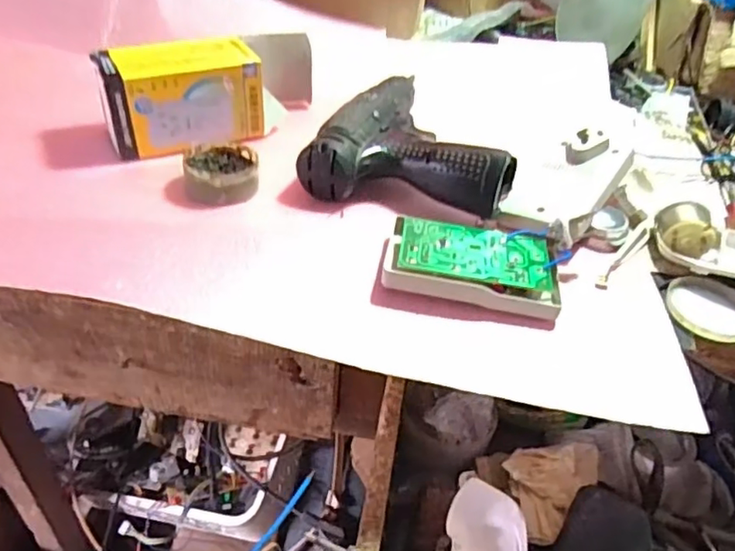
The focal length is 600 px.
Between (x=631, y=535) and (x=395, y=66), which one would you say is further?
(x=395, y=66)

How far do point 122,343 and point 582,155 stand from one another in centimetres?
39.6

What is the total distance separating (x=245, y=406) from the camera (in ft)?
1.697

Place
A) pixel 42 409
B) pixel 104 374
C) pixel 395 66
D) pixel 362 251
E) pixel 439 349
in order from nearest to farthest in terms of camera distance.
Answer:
pixel 439 349 < pixel 362 251 < pixel 104 374 < pixel 395 66 < pixel 42 409

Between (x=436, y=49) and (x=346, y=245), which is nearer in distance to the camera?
(x=346, y=245)

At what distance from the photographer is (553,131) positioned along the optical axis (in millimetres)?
509

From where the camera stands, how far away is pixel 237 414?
1.716 feet

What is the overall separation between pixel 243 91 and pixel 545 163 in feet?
0.813

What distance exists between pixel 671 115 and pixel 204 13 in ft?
1.537

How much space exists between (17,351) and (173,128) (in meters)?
0.240

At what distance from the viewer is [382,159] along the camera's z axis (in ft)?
1.405

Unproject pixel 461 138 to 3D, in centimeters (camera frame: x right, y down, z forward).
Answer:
(8.1, -11.8, 51.8)

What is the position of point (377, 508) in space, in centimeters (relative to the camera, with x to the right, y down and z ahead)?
(0.6, 14.6, 37.4)

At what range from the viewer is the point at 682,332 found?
1.257 ft

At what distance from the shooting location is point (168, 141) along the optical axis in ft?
1.546

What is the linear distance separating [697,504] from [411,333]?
0.955 feet

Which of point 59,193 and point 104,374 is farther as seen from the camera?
point 104,374

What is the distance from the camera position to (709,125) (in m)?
0.547

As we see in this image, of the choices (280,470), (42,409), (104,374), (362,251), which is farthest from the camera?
(42,409)

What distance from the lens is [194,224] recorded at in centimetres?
41.6

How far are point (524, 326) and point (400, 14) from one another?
1.444 ft

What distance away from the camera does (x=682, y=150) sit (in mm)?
535

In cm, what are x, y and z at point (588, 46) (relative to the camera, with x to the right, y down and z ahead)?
(22.2, -23.1, 60.2)
